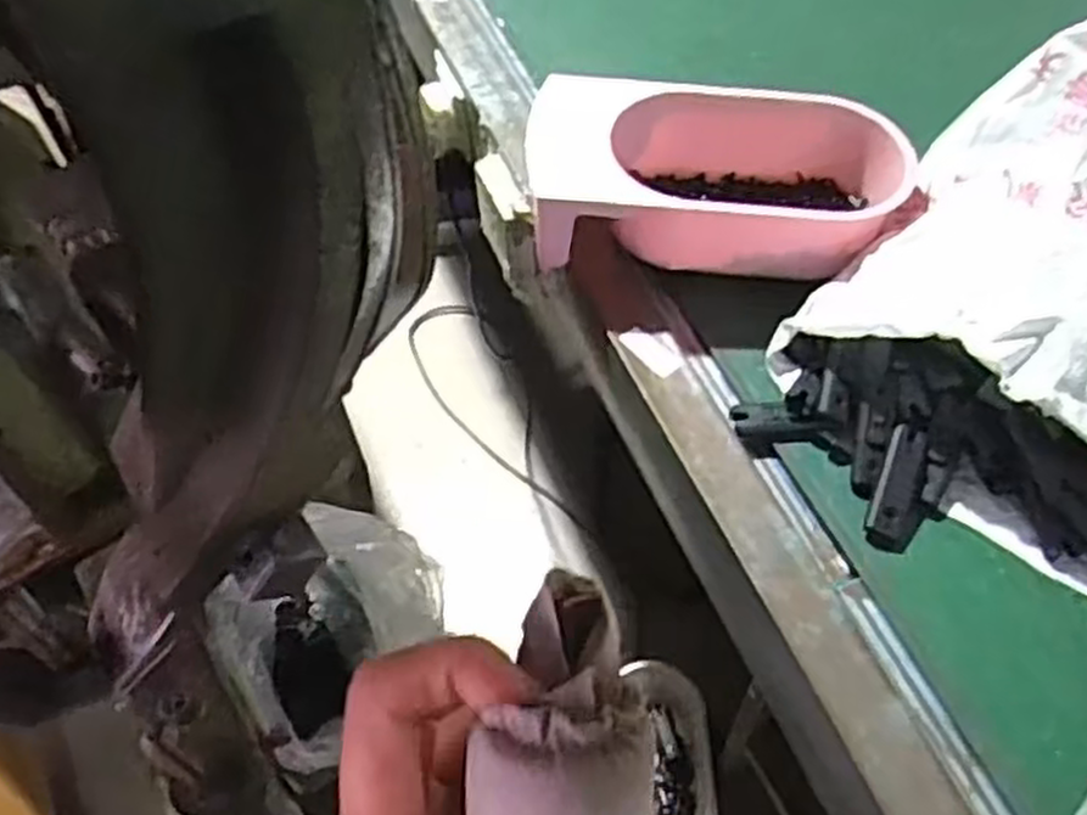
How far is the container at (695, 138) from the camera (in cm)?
77.9
